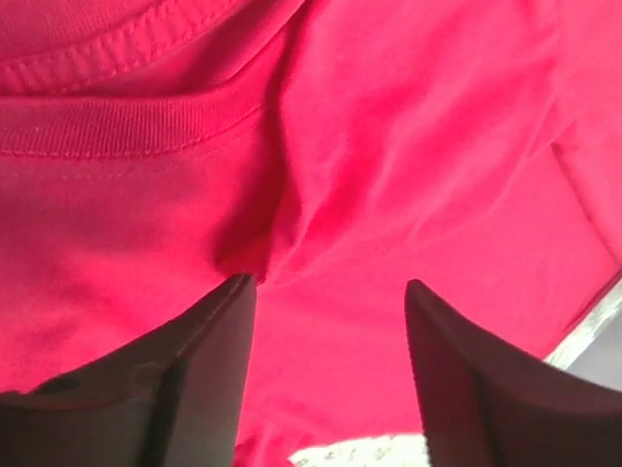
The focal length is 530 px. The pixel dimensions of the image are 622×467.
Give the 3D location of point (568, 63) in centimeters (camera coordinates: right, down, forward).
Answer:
(12.2, -8.0, 24.3)

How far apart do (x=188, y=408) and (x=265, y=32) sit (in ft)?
0.310

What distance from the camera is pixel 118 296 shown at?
0.554 feet

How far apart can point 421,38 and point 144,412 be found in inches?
5.93

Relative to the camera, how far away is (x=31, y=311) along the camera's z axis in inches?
6.09

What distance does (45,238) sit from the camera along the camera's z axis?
0.469 feet

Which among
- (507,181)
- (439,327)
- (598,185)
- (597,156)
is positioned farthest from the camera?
(598,185)

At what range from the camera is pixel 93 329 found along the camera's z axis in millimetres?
171

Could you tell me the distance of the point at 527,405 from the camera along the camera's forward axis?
0.061 metres

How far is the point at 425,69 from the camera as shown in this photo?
0.184 meters

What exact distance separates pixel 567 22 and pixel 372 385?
9.37 inches

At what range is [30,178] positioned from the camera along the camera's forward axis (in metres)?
0.129

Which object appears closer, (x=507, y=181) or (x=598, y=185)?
(x=507, y=181)

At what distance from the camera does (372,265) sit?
0.256 m

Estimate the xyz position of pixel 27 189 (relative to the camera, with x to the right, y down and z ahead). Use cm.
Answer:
(-7.0, -1.1, 13.1)

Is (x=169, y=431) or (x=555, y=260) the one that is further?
(x=555, y=260)

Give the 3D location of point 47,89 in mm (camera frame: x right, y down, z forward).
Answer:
(-60, -33, 121)

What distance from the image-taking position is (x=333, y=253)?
198 millimetres

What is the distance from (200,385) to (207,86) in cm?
8.0

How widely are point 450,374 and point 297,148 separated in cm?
9.7

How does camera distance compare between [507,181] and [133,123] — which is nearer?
[133,123]

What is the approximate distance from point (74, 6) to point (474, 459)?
117 millimetres

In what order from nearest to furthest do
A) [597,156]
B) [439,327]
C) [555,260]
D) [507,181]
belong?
[439,327], [507,181], [597,156], [555,260]
